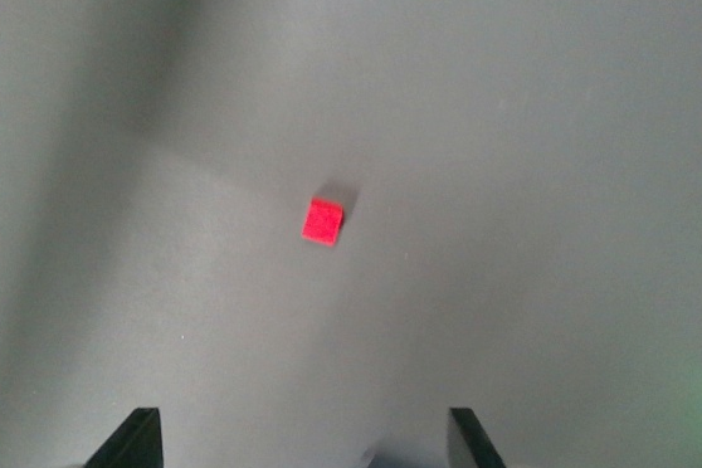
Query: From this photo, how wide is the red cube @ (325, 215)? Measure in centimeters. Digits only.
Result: 3
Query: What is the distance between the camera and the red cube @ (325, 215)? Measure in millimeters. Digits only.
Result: 505
